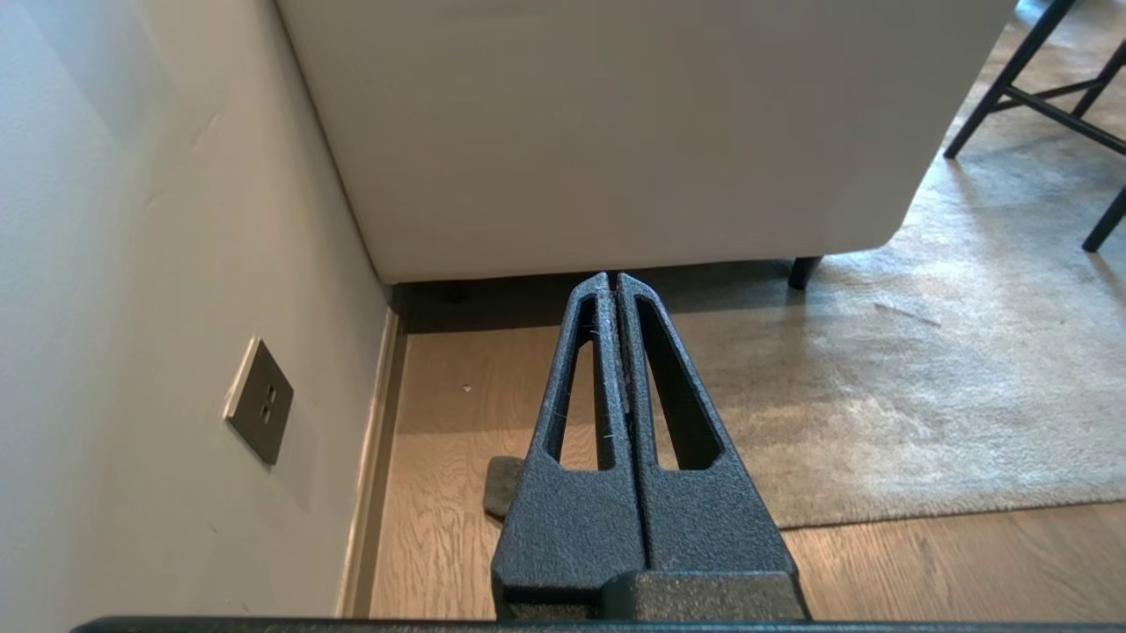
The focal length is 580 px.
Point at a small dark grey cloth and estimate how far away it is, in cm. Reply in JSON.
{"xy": [506, 467], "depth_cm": 80.3}
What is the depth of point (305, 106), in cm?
66.3
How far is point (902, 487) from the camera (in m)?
0.829
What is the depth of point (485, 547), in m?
0.790
